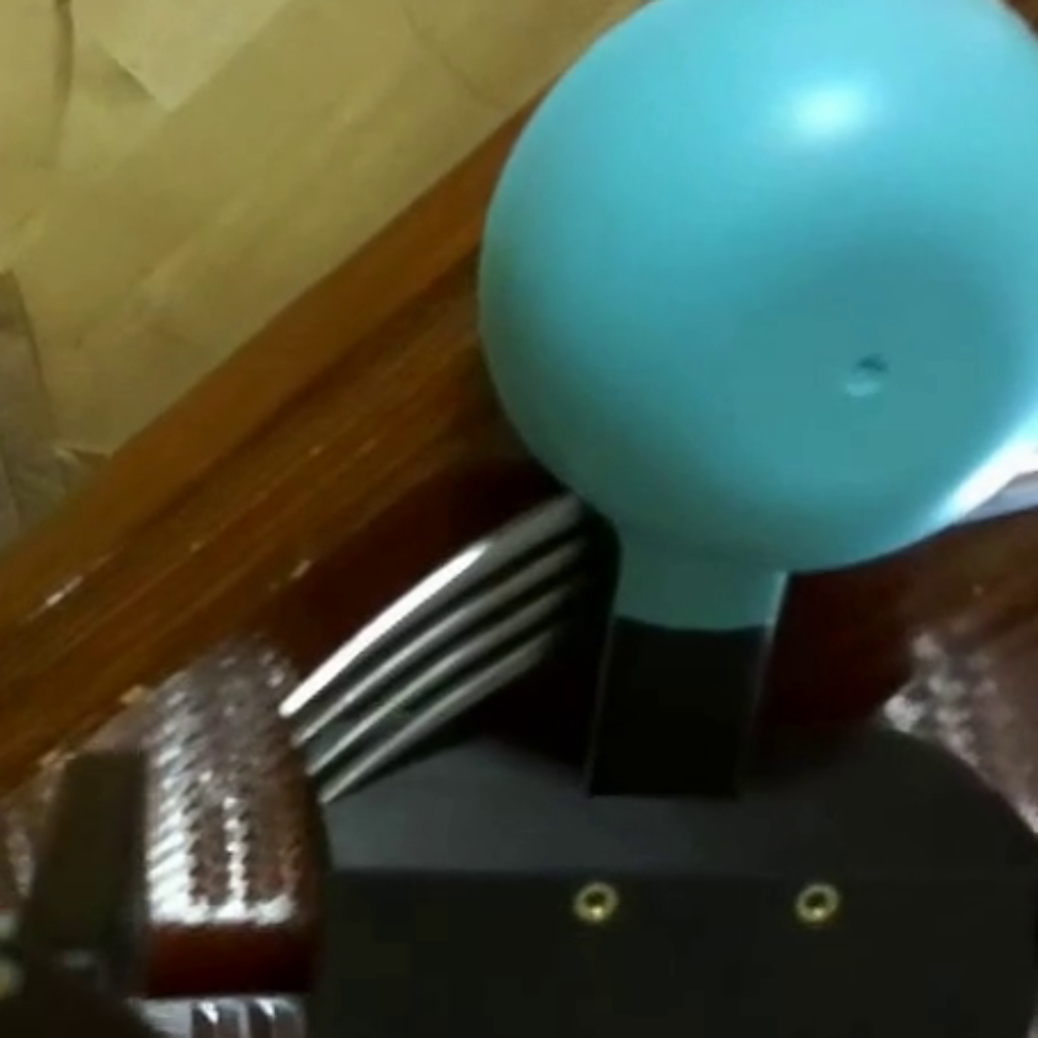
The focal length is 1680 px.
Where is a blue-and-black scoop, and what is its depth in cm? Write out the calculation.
Location: (780, 323)
Edge pixels: (532, 112), (950, 521)
Apparent span = √((950 − 532)² + (521 − 112)²) = 585 px
True span ≈ 6.6 cm
Depth = focal length × true span / apparent span = 1680 × 6.6 / 585 = 19.0 cm
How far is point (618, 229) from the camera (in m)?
0.177
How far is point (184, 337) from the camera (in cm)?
39.0
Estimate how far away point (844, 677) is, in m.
0.261
